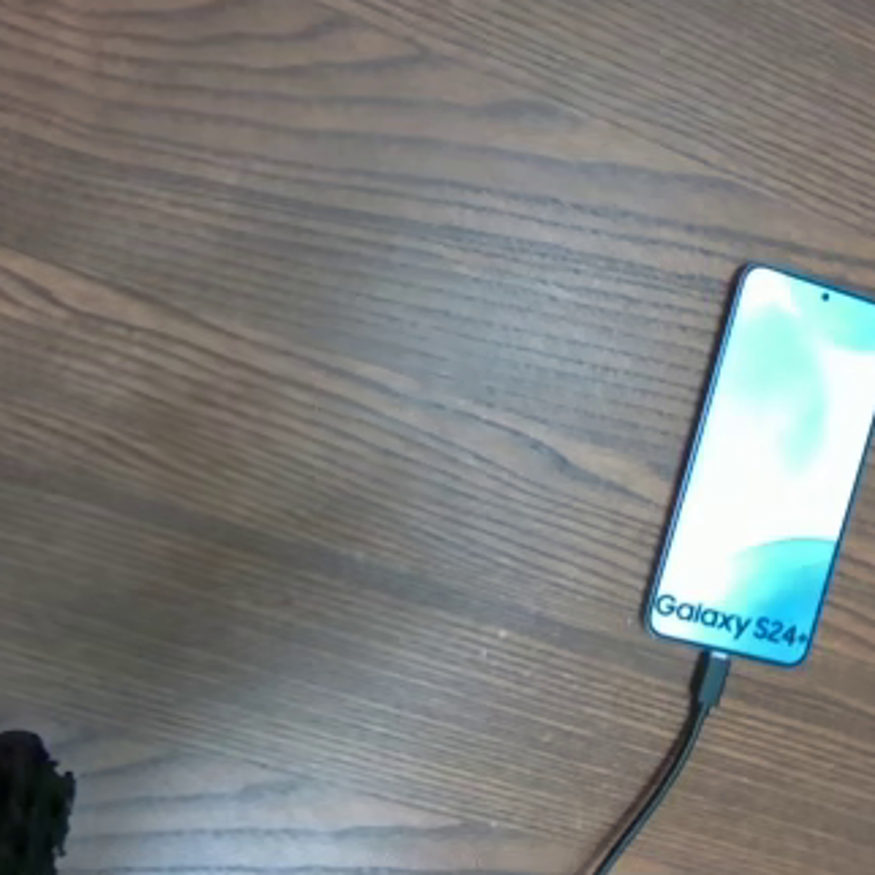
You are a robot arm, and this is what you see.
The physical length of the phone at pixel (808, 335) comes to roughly 15.7 cm.
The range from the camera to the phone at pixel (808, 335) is 36.1 cm.
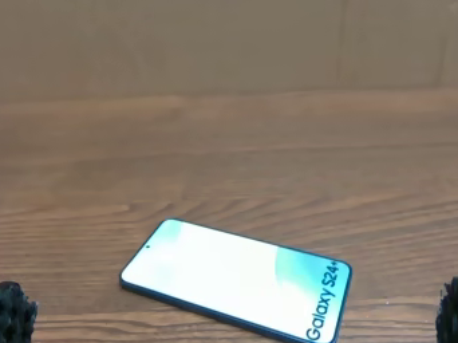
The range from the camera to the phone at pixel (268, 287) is 30.0 cm.
